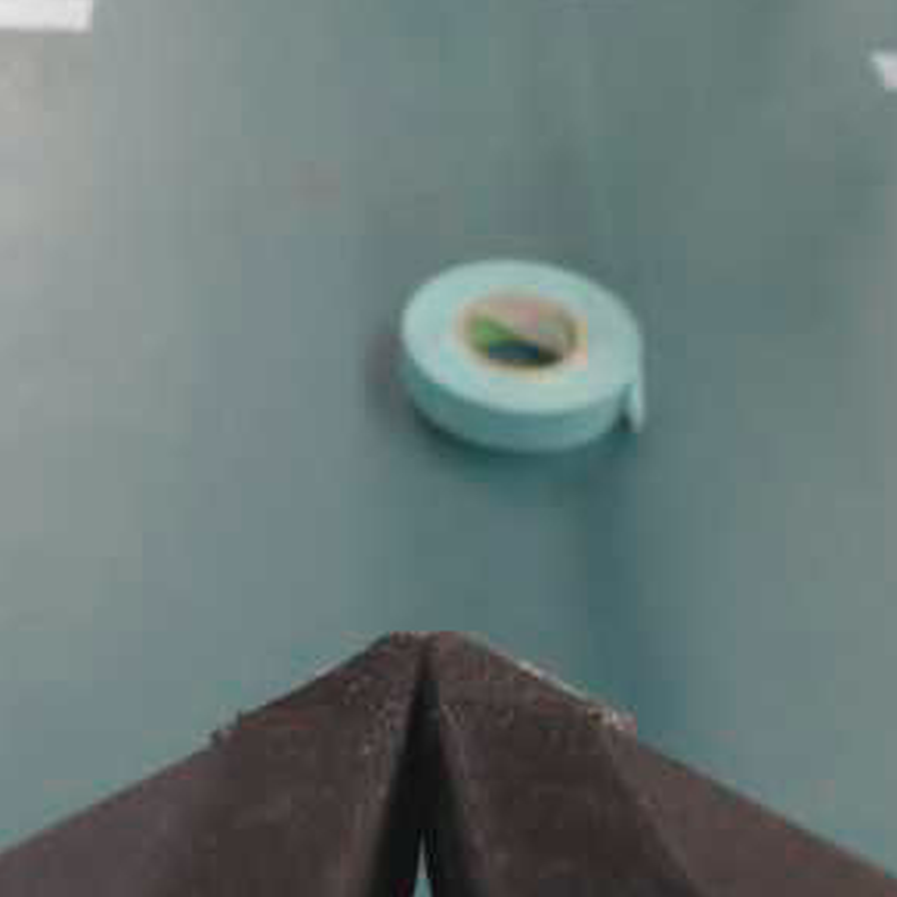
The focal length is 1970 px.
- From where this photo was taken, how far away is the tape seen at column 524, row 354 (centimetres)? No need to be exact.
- 44cm
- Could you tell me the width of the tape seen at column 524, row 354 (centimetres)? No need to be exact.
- 5cm
